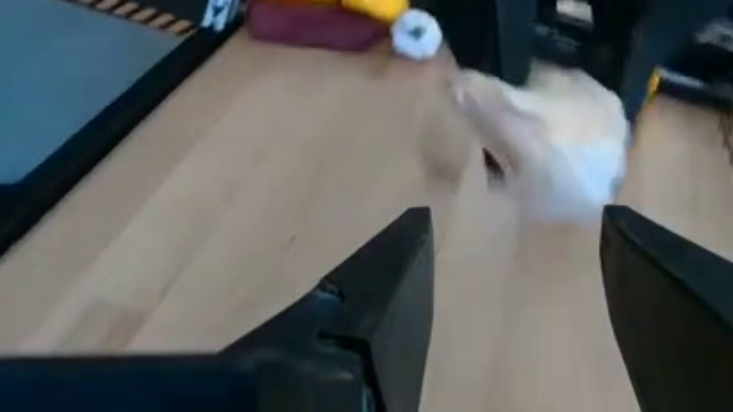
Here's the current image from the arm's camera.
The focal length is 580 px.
How far in the gripper's pointing direction does the bulb at pixel [564, 150] lie beyond the fingertips? [inches]

1.9

Estimate the left/right move needed to align the gripper with the bulb at pixel [564, 150]. [inches] Count left as positive.

-0.7

